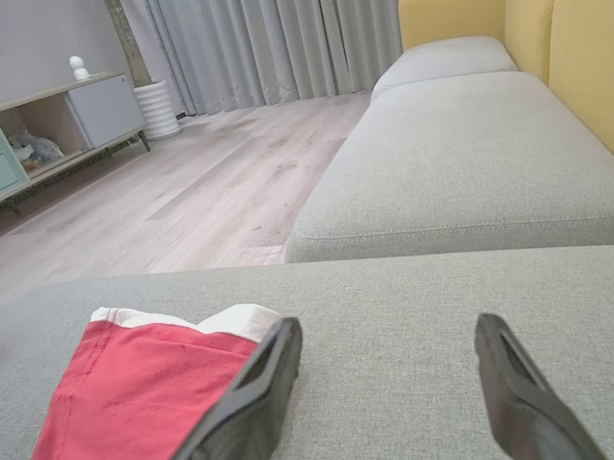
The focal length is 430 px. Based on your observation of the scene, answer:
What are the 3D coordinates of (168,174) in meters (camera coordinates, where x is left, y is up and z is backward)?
(0.741, 0.290, -2.576)

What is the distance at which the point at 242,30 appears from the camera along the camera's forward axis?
3810 millimetres

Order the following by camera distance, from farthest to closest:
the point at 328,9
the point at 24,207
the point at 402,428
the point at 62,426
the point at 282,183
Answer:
the point at 328,9 > the point at 24,207 > the point at 282,183 > the point at 62,426 > the point at 402,428

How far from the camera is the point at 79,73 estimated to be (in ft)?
9.859

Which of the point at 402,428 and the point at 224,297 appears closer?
the point at 402,428

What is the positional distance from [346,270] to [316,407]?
0.211 meters

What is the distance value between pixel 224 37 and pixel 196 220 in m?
2.527

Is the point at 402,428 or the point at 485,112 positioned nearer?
the point at 402,428

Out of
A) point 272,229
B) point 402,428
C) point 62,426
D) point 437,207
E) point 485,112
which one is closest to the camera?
point 402,428

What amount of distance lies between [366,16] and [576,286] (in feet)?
11.703

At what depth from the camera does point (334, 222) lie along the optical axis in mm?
679

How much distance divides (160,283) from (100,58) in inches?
129.63

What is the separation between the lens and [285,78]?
387.5 centimetres

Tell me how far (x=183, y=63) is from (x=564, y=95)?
11.522 feet

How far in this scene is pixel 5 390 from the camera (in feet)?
1.395

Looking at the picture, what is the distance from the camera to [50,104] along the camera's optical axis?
2.702 meters

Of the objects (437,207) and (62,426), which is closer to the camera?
(62,426)

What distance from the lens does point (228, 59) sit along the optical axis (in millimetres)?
3935

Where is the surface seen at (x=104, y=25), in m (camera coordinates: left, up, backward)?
(1.378, 1.396, -3.457)

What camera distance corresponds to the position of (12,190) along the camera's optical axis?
2228 millimetres

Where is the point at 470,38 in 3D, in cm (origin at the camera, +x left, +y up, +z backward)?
(-88.4, 103.6, -238.2)

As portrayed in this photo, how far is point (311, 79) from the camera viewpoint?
381.1 centimetres

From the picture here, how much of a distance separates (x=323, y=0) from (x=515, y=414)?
3.886 metres
